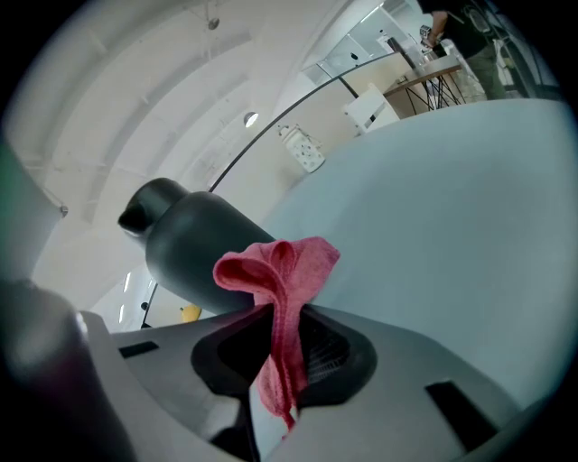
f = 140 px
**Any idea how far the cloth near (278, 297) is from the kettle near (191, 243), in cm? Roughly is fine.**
around 9 cm

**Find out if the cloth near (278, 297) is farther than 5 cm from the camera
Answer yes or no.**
yes

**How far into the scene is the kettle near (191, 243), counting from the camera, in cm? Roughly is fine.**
around 11 cm

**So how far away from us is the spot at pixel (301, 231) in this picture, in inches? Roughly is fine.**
around 10 in

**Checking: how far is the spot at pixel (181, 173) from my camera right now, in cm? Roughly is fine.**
around 381 cm

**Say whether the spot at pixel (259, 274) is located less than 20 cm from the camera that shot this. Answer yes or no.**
yes

